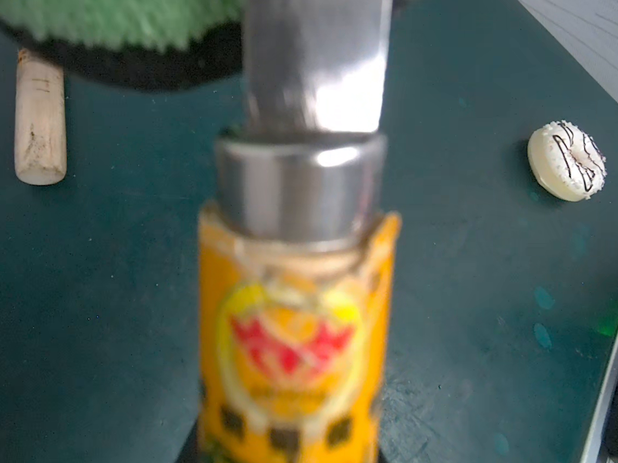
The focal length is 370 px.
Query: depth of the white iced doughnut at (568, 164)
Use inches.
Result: 12.3 inches
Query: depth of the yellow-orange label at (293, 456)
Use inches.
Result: 2.1 inches
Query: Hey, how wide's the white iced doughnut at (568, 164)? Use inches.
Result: 2.3 inches
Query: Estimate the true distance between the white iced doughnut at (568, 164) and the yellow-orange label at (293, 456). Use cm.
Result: 36.1 centimeters
